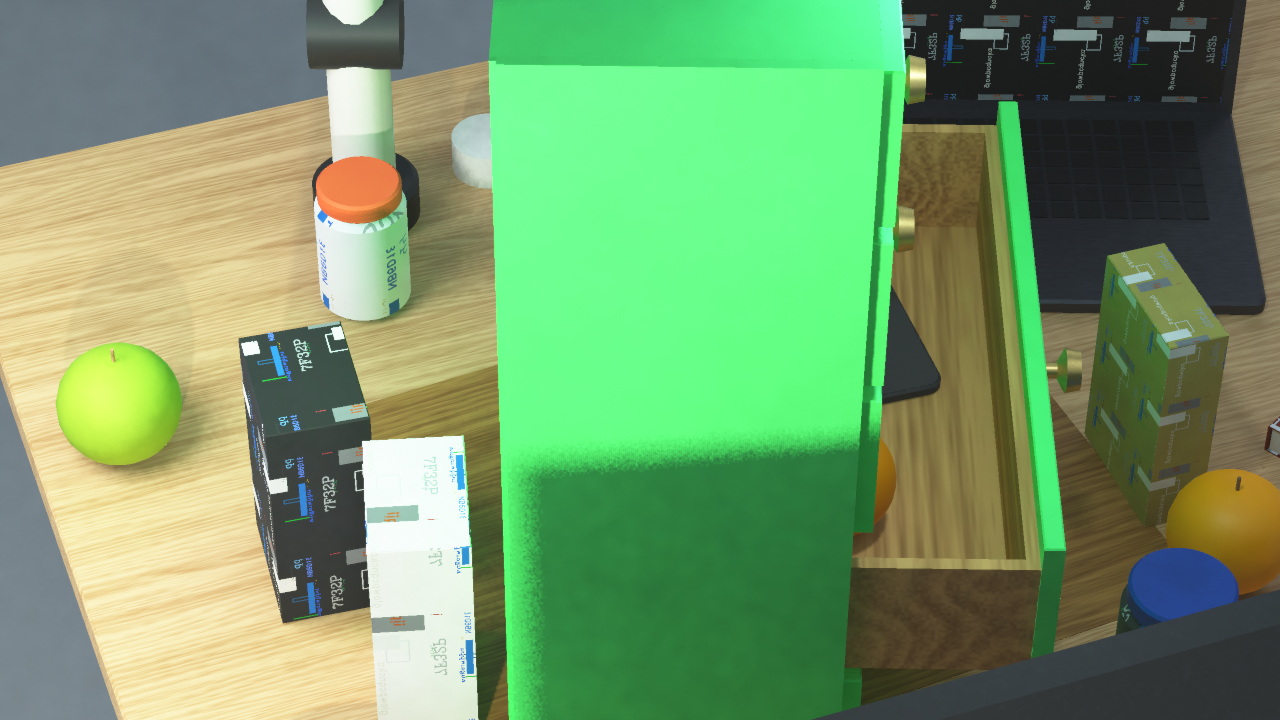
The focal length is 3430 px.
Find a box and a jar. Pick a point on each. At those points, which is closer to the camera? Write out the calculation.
Box: at (420, 578), depth: about 196.9 cm
Jar: at (362, 238), depth: about 229.6 cm
Comparison: 196.9 < 229.6
Closer to the camera: box
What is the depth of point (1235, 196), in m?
2.438
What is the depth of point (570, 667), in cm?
194.3
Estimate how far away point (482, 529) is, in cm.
220.4
